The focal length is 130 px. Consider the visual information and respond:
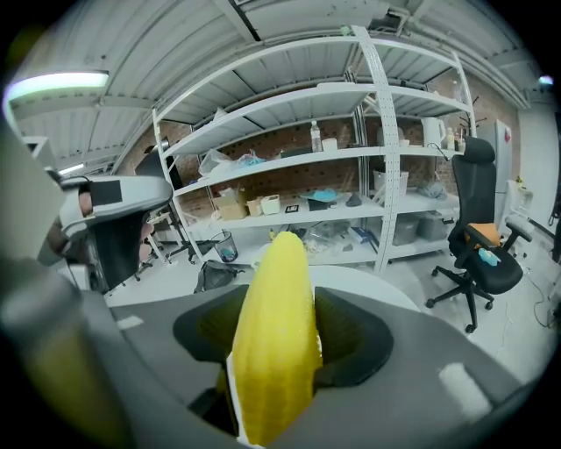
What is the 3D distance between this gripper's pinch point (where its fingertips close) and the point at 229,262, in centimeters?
134.2

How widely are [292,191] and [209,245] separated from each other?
148.9cm

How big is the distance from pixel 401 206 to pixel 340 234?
24.56 inches

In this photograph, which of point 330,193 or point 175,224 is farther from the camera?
point 175,224

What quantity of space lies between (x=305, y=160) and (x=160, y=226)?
3.235 meters

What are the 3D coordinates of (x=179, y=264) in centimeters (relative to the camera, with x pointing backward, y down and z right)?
(-168.9, 65.0, -155.6)

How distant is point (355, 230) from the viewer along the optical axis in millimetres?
1184

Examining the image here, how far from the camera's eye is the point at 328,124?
1.099m

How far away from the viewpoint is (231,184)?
1.608 meters

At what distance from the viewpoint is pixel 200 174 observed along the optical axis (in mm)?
1661

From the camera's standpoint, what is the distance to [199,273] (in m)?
1.256

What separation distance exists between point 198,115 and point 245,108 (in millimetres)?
981

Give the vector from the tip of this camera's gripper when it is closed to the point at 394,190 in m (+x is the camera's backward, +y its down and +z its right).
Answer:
(-0.597, -0.261, 0.756)

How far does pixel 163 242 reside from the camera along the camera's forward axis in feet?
8.394

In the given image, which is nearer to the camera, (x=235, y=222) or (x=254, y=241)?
(x=235, y=222)

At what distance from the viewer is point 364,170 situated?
44.98 inches

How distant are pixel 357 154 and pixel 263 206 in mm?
761

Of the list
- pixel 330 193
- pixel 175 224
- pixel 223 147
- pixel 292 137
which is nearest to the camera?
pixel 330 193

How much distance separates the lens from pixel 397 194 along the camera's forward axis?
2.318ft

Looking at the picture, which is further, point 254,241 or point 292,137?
point 254,241

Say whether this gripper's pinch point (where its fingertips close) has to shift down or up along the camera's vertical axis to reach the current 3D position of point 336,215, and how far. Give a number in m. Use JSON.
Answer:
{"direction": "up", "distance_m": 0.101}

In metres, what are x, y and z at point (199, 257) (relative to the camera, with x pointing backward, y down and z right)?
(-1.454, 0.435, -1.001)

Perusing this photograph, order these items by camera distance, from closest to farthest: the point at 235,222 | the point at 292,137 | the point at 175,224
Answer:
the point at 235,222, the point at 292,137, the point at 175,224

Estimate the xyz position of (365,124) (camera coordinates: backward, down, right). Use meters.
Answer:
(-0.982, -0.960, 0.834)

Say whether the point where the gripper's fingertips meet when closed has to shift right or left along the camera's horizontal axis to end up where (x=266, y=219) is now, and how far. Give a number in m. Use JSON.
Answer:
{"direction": "left", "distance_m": 0.108}

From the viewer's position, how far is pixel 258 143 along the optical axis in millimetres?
1348

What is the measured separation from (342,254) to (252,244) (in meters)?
0.969
